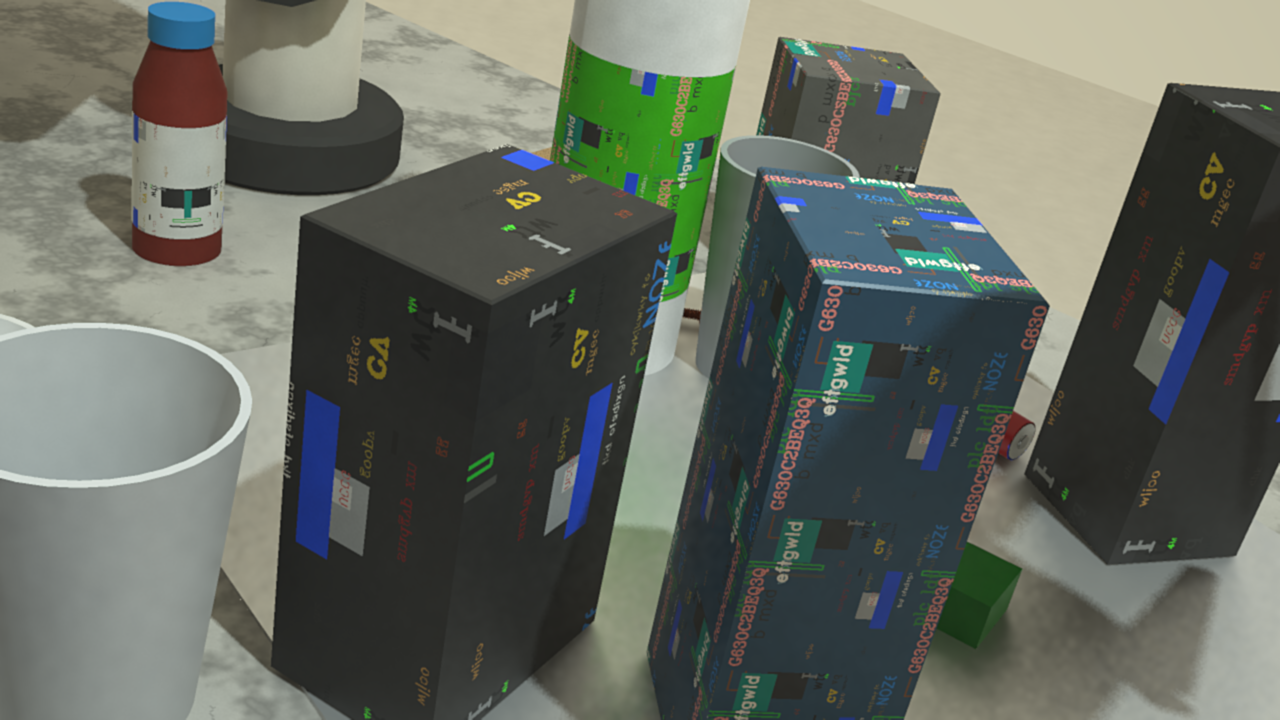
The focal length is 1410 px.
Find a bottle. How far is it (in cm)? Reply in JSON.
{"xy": [178, 139], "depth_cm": 66.2}
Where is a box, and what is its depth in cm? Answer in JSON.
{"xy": [458, 429], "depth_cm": 37.9}
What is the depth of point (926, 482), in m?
0.383
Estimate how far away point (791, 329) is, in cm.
36.8
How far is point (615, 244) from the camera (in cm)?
40.5
